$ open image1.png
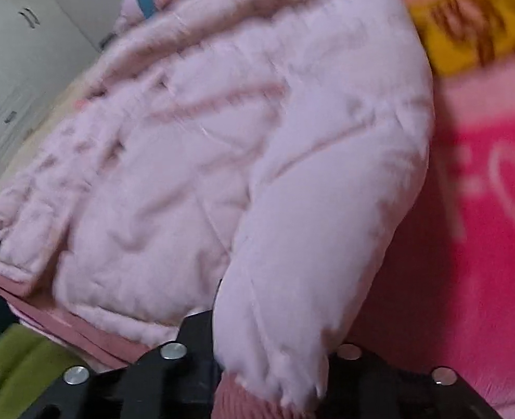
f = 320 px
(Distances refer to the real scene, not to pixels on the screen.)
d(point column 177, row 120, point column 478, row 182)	0.219 m
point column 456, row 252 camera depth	0.124 m
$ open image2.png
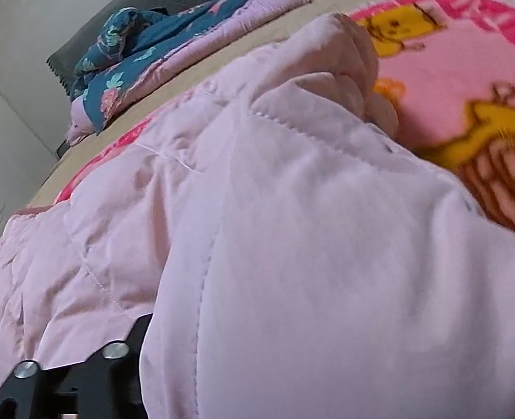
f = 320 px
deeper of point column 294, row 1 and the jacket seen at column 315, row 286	point column 294, row 1
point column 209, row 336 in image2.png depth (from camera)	0.066 m
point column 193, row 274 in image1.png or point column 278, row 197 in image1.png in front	point column 278, row 197 in image1.png
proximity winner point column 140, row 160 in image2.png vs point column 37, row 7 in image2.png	point column 140, row 160 in image2.png
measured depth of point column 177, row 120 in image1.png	0.248 m
